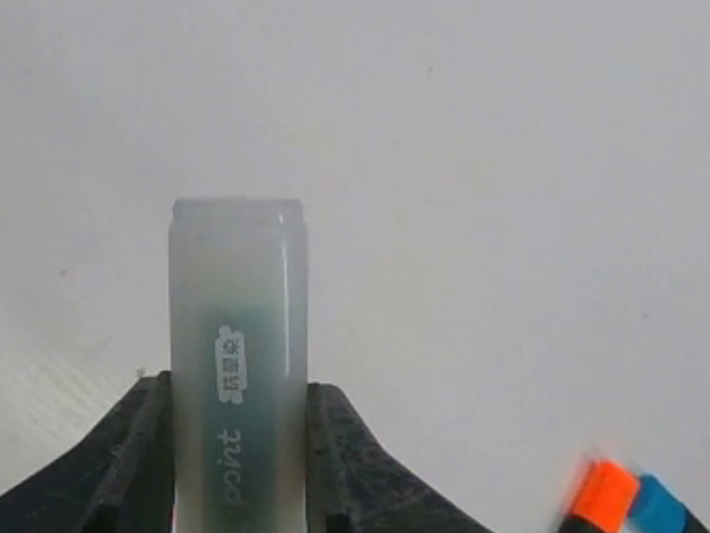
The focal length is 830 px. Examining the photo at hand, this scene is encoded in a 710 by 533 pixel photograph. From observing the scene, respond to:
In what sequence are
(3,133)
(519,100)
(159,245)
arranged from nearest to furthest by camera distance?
1. (3,133)
2. (159,245)
3. (519,100)

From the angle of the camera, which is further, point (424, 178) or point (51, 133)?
point (424, 178)

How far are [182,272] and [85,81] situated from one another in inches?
6.70

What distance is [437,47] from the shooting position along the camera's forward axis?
14.47 inches

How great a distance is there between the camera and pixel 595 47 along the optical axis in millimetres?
427

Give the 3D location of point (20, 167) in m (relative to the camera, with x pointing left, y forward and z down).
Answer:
(0.110, 0.262, -0.033)

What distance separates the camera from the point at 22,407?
259mm

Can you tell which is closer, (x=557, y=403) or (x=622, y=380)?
(x=557, y=403)

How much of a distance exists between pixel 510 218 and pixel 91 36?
0.668 feet

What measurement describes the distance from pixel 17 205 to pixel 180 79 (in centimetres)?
7.6

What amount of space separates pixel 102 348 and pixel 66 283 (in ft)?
0.084

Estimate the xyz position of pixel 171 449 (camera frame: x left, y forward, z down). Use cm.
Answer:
(2.9, 12.7, 2.9)

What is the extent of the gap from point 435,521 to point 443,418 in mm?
283

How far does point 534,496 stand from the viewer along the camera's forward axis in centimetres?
39.3

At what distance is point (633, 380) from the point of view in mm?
437

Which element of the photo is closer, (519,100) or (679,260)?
(519,100)

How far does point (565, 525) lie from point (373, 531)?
0.352 m

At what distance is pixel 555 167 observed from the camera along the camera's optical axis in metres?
0.408

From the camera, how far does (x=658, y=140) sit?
453 mm

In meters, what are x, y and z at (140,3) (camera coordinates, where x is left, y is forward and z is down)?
(0.076, 0.289, -0.093)

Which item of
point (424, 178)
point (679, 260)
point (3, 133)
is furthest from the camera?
point (679, 260)

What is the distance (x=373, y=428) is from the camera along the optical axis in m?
0.342

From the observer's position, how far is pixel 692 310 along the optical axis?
0.466 meters
